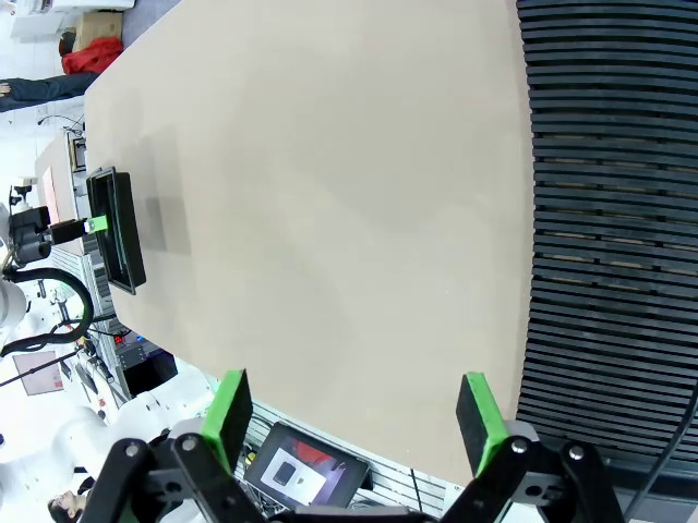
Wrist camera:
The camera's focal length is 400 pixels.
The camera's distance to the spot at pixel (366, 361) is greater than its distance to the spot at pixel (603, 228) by 18.6 centimetres.
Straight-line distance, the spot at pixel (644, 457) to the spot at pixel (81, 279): 208.9 centimetres.
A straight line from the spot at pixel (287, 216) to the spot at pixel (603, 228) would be 30.1 centimetres long.
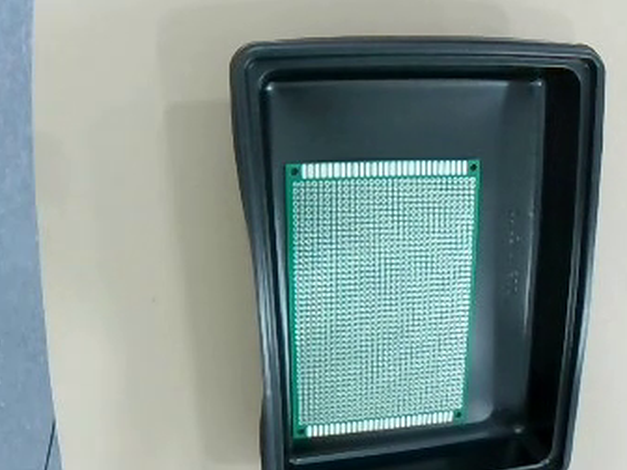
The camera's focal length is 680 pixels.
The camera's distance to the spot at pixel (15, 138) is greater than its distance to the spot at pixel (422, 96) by 79.1 centimetres.
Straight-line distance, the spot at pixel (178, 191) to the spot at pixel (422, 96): 10.1 centimetres.
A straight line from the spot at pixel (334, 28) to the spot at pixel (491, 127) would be 7.3 centimetres long.
